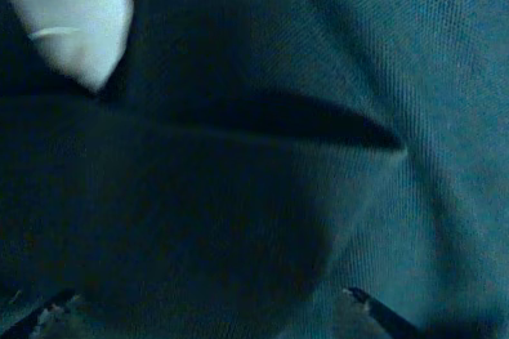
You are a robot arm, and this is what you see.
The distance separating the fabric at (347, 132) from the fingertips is 5.7 cm.
